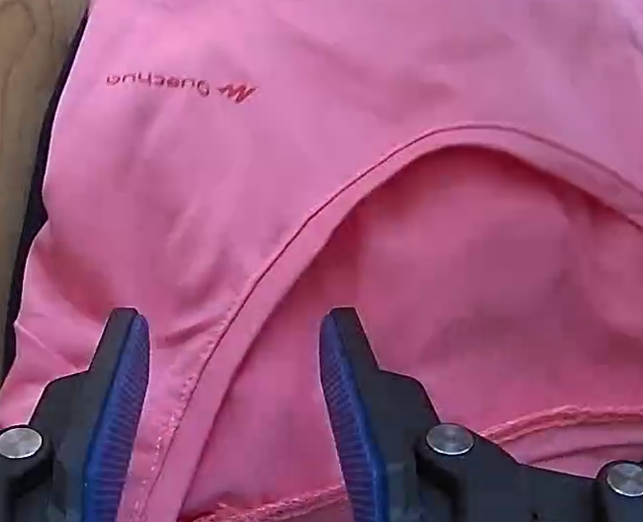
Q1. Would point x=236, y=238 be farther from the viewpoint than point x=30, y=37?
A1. No.

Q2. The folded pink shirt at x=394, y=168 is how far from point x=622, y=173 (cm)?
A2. Approx. 7 centimeters.

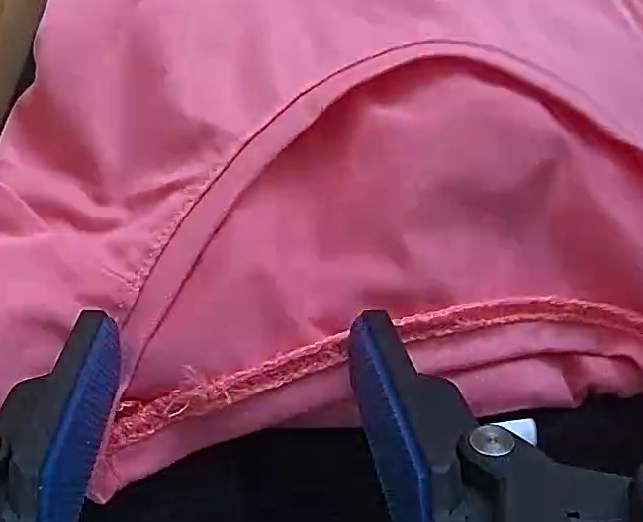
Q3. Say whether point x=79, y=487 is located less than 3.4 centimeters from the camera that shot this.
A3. No.

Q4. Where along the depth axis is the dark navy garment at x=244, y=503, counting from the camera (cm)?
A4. Approx. 14 centimeters.

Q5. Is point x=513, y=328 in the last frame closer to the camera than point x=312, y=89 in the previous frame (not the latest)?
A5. Yes.

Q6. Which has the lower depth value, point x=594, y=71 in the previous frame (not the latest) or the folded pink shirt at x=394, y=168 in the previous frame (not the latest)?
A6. The folded pink shirt at x=394, y=168 in the previous frame (not the latest).

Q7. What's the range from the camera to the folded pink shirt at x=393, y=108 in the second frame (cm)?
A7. Approx. 15 centimeters.

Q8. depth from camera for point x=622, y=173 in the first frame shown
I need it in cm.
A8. Approx. 16 centimeters.

